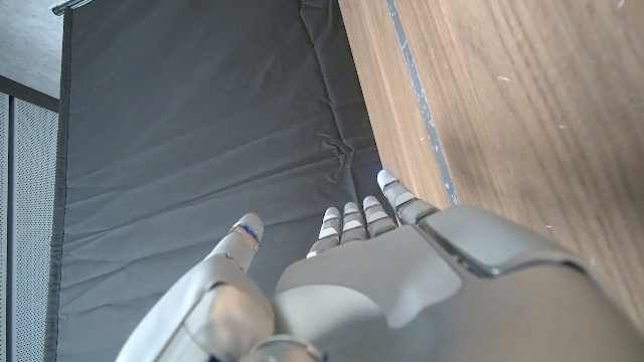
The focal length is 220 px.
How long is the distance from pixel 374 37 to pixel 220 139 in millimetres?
406

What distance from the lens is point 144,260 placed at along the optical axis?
0.52 m

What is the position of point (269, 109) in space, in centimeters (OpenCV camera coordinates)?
(-11.9, -17.8, 55.4)

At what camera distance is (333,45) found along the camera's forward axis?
0.56 metres

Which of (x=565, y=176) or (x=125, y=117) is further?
(x=125, y=117)

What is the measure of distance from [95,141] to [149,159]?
0.20m

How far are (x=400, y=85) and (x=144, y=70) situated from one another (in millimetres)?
729

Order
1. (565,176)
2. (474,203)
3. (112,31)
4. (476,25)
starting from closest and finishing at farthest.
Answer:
(565,176) → (476,25) → (474,203) → (112,31)

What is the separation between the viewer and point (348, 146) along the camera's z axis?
0.50 metres

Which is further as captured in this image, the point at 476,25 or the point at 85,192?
the point at 85,192

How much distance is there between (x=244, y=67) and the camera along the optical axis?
0.59 meters

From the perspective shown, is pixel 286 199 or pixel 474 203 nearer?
pixel 474 203

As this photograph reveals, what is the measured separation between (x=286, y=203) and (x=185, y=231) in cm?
24.7

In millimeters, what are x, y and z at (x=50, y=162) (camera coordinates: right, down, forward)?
(-746, -63, 627)

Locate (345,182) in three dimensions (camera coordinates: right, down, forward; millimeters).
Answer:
(62, -9, 490)

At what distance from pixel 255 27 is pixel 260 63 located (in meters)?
0.11

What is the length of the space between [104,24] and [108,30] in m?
0.03

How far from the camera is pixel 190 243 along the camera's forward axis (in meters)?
0.52

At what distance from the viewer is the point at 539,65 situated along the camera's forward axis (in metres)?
0.11

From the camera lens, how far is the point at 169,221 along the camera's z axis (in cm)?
53.4

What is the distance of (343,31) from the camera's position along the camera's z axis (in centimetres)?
56.5

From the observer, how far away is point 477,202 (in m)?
0.18

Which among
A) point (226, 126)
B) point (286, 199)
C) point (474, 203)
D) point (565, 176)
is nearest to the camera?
point (565, 176)
